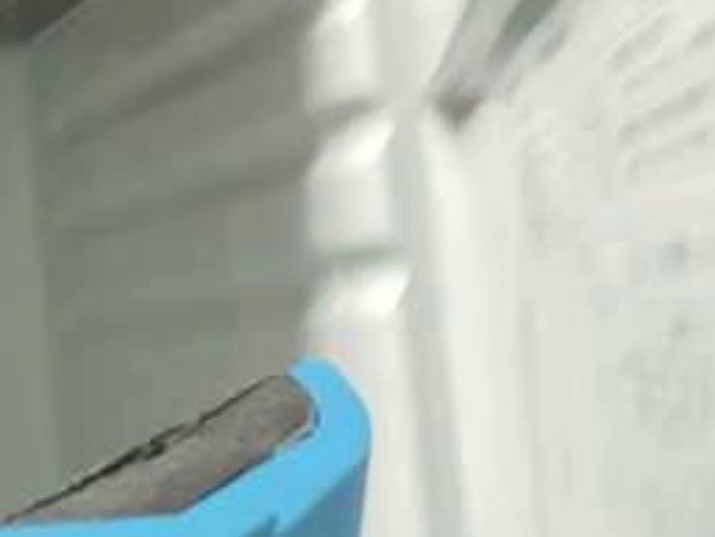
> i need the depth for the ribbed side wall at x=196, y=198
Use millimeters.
About 454mm
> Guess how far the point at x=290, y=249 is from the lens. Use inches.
About 16.0in
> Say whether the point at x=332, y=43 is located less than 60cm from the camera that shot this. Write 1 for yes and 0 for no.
1
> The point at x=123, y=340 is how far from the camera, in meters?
About 0.509m
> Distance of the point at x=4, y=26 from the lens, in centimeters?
About 53.1cm
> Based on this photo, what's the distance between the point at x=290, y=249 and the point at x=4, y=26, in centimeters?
About 20.7cm
